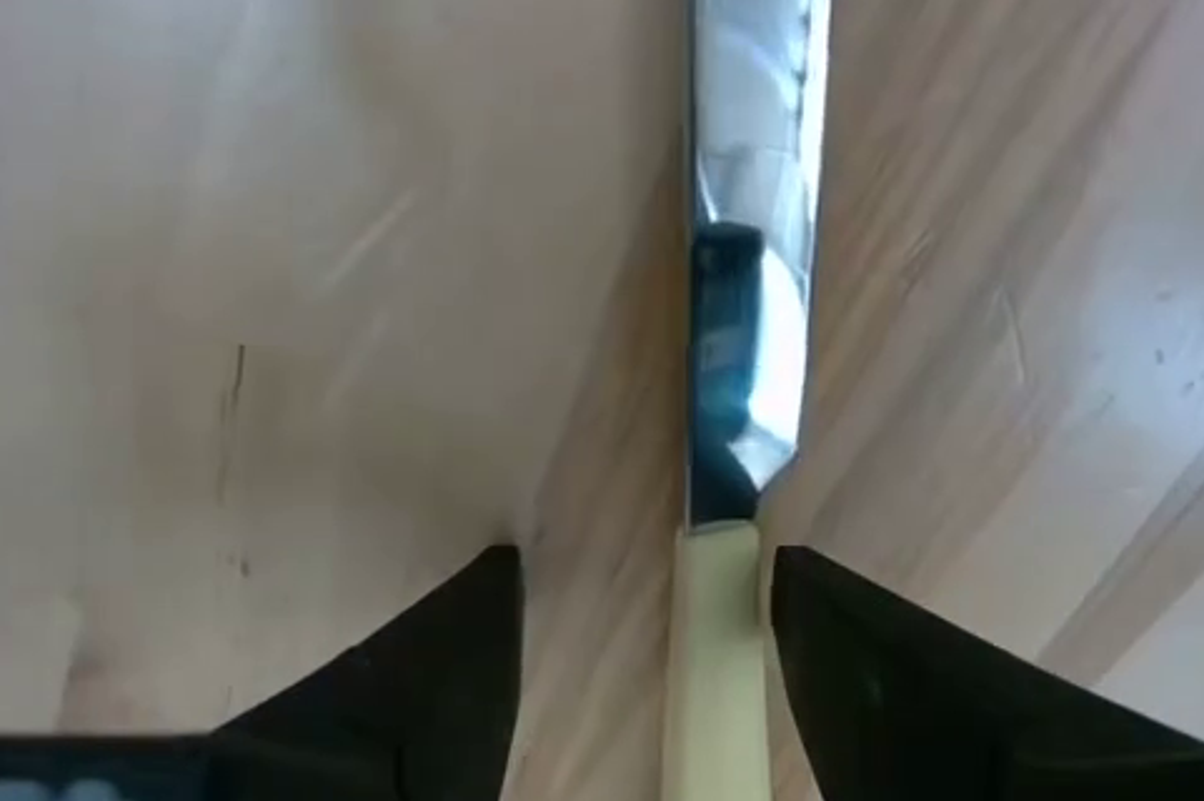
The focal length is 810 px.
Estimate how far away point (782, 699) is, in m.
0.12
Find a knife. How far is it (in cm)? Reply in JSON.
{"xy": [759, 33], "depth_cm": 8.1}
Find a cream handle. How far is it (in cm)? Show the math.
Position in the image: (714, 744)
Endpoints: (669, 704), (764, 704)
Apparent size = 764 - 669 = 95 px
Physical size ≈ 1.3 cm
Distance = focal length × physical size / apparent size = 810 × 1.3 / 95 = 11.1 cm
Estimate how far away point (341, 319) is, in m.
0.09
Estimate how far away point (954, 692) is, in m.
0.07
